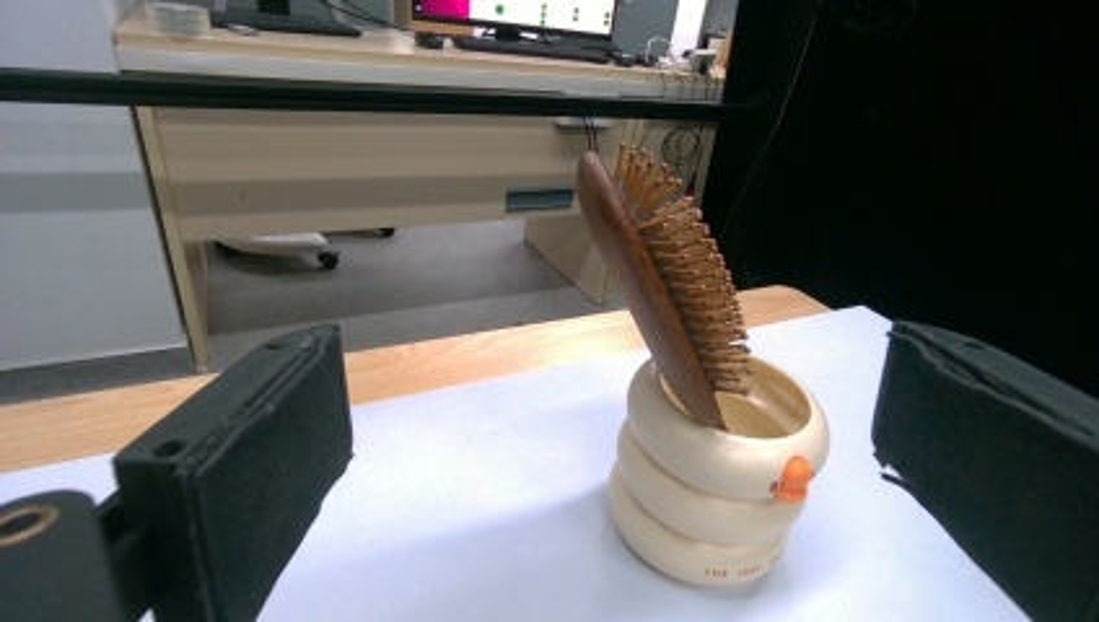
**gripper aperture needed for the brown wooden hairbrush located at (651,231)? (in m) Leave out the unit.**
0.04

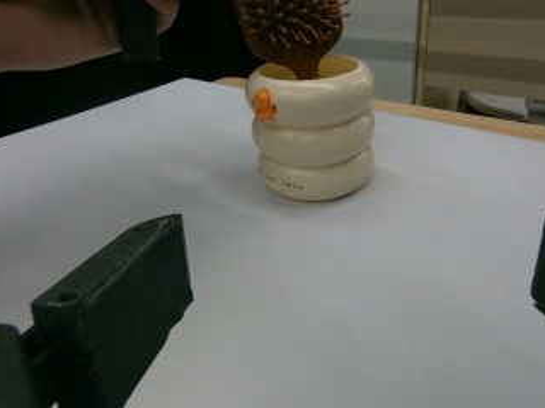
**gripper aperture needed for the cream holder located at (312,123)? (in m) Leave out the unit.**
0.10

